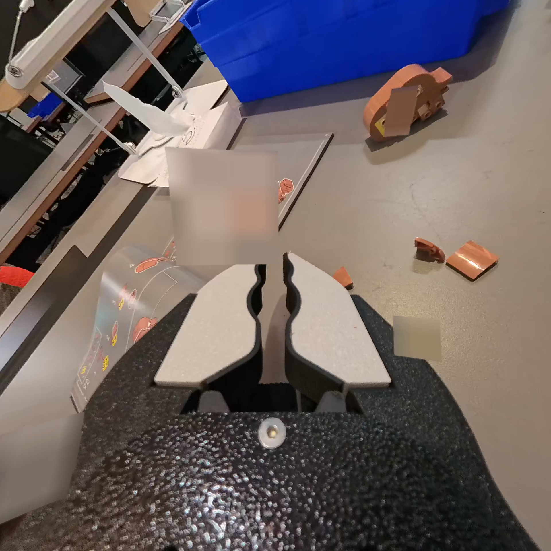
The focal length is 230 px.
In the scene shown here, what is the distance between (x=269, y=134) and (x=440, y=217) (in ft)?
0.694

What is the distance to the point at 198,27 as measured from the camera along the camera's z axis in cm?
25.2

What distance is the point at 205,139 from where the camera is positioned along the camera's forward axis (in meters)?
0.273

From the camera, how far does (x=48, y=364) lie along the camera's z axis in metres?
0.274

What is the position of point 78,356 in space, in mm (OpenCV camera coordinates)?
(-217, 90, 255)

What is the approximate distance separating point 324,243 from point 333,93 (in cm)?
18.7

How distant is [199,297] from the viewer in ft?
0.302

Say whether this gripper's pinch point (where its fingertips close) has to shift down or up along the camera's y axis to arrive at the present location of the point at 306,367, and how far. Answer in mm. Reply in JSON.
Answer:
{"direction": "down", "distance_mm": 37}

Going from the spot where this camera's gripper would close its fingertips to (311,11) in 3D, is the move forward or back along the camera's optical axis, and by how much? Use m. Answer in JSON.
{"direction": "forward", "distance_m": 0.056}

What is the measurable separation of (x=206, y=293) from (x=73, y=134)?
218.3 centimetres

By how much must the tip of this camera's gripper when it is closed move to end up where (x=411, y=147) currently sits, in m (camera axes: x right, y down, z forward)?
(0.105, -0.087, 0.034)

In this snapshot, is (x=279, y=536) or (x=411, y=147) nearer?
(x=279, y=536)

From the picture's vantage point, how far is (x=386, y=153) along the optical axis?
185mm

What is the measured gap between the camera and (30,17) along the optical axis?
294mm

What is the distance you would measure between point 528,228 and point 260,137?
0.836ft

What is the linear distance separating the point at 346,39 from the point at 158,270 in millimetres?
265

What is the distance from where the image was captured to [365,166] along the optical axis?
189 millimetres

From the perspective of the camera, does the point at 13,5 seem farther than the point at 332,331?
Yes

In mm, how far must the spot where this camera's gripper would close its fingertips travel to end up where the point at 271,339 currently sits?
59

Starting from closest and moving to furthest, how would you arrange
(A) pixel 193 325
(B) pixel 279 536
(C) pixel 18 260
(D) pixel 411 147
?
1. (B) pixel 279 536
2. (A) pixel 193 325
3. (D) pixel 411 147
4. (C) pixel 18 260

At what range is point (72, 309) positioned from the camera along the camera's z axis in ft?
1.000

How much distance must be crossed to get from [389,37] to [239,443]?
29.7 centimetres

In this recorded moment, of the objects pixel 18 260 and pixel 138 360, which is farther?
pixel 18 260

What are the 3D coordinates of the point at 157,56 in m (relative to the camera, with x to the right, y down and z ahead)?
(-0.658, -1.224, 1.292)

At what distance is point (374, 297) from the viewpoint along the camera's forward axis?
0.472ft

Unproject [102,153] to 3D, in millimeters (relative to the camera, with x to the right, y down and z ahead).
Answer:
(-993, -699, 1326)

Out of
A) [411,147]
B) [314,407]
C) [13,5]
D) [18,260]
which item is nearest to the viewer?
[314,407]
